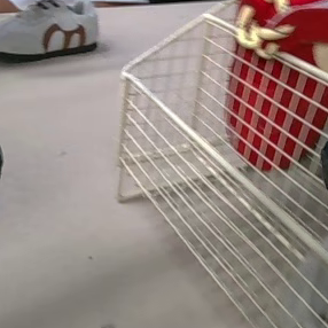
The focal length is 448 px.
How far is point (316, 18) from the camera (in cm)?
23.1
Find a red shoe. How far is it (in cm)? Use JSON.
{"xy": [300, 37], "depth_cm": 23.8}
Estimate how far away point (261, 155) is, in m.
0.28
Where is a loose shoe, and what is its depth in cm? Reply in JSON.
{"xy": [40, 28], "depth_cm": 54.9}
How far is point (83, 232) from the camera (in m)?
0.31
